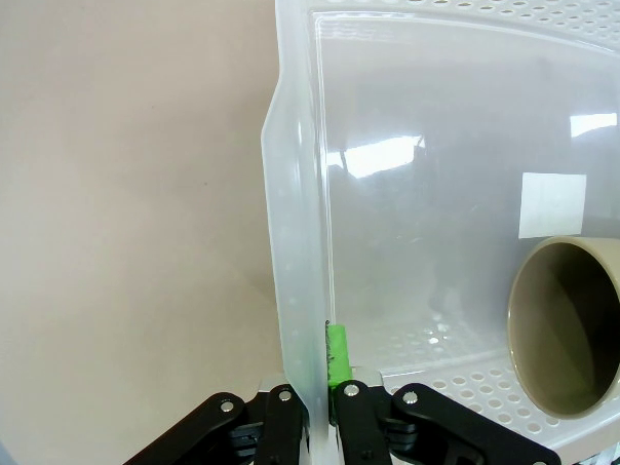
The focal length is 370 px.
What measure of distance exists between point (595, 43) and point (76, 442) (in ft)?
1.55

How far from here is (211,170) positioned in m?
0.17

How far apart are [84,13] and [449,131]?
205 mm

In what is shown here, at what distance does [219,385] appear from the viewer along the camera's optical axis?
0.21 meters

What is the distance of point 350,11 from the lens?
14.4 centimetres

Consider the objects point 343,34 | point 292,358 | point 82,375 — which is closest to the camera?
point 292,358

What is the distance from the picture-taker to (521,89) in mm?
157

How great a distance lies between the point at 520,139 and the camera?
16.2 centimetres

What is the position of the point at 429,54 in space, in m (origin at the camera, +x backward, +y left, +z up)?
(-0.152, -0.055, 0.082)

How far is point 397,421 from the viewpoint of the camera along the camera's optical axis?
93 mm

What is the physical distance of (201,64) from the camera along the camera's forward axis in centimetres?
16.3

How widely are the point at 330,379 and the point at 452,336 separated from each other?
0.345ft

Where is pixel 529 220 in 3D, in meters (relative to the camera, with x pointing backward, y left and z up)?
(-0.172, -0.115, 0.007)

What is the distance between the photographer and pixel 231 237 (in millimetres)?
183

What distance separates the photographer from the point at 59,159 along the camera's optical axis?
0.583ft

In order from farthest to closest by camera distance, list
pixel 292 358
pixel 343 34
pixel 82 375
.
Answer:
pixel 82 375 > pixel 343 34 > pixel 292 358

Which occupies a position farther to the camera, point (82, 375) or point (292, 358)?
point (82, 375)

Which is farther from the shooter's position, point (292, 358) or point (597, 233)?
point (597, 233)

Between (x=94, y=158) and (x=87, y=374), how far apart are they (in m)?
0.15

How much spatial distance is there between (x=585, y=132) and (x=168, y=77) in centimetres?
22.4

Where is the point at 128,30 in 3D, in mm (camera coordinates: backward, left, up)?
(-158, 94, 105)

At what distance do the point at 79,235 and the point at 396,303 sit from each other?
0.18 meters

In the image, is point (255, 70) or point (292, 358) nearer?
point (292, 358)
